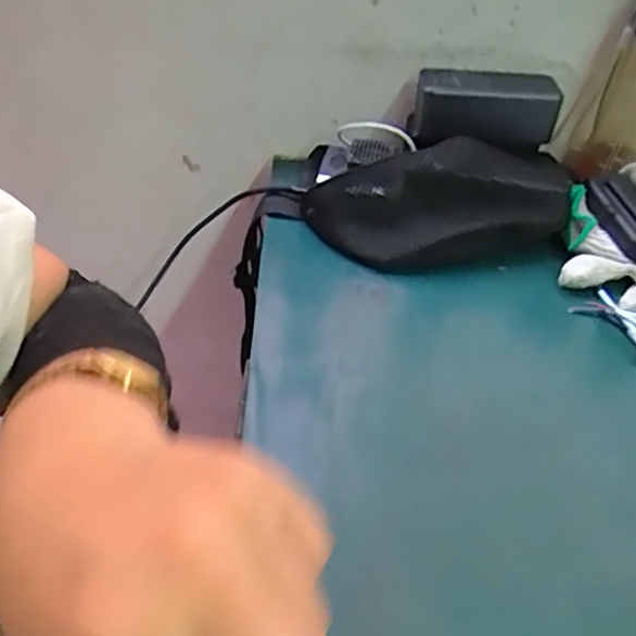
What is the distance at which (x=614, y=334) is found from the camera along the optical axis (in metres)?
0.50

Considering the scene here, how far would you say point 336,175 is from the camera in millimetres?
591

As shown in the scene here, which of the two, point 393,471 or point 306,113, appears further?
point 306,113

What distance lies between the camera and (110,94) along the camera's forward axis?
0.64 metres

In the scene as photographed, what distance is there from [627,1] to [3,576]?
2.077ft

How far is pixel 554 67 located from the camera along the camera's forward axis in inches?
24.01

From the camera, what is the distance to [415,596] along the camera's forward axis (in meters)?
0.32

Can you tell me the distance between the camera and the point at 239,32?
60.5 cm

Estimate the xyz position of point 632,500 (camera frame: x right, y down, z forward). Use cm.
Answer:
(20.4, 11.8, 38.1)

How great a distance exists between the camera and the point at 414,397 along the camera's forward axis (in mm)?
432

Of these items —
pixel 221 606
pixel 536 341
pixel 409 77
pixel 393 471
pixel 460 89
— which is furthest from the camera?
pixel 409 77

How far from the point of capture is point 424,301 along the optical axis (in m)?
0.52

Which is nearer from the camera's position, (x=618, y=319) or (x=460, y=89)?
(x=618, y=319)

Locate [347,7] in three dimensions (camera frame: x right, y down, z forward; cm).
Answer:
(2.9, -28.7, 59.6)

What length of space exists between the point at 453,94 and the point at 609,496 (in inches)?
15.00

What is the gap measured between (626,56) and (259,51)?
34.3 centimetres

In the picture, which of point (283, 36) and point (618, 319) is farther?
point (283, 36)

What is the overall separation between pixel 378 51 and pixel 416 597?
51.3cm

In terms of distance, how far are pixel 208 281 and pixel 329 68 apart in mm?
302

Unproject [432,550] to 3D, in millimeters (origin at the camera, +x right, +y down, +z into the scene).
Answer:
(66, 135, 346)

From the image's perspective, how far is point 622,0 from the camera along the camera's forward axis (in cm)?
55.1

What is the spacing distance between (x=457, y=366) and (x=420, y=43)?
1.131 feet

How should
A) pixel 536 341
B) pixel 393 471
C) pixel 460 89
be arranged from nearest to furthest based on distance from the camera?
pixel 393 471 → pixel 536 341 → pixel 460 89
